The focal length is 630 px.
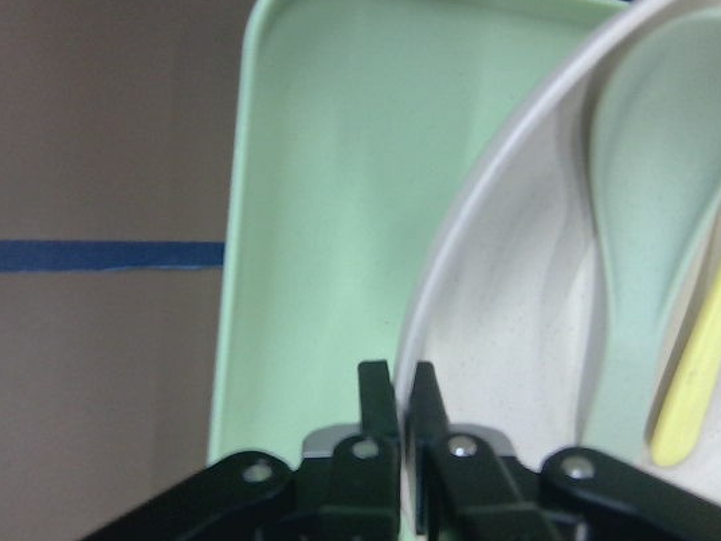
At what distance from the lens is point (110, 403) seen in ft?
0.714

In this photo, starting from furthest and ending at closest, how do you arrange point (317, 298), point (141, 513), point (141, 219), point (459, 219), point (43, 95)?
point (317, 298) → point (141, 219) → point (43, 95) → point (459, 219) → point (141, 513)

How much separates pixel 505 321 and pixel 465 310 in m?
0.017

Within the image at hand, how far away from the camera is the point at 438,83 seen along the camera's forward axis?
231mm

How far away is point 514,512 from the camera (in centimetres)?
8.9

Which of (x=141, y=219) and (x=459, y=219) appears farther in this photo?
(x=141, y=219)

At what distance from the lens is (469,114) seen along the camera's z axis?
9.50 inches

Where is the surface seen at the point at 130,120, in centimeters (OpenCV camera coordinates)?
(-7.1, -4.6, 19.2)

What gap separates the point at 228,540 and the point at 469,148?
18.4cm

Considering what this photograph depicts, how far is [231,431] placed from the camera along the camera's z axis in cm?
24.3

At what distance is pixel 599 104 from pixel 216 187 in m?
0.122

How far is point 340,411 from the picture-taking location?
26.1 cm

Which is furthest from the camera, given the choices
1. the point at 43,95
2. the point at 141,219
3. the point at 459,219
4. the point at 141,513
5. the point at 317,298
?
the point at 317,298

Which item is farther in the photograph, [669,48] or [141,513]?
[669,48]

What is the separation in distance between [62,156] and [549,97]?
0.459 ft

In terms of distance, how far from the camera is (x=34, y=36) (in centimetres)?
17.3

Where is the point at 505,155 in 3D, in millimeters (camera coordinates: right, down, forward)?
(32, -26, 139)

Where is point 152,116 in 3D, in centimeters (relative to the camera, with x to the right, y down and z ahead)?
(-6.5, -4.8, 19.4)

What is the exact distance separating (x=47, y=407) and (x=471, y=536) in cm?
17.1

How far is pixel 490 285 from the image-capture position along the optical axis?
169 millimetres

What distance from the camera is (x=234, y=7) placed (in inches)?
7.63

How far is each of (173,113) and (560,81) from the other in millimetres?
119
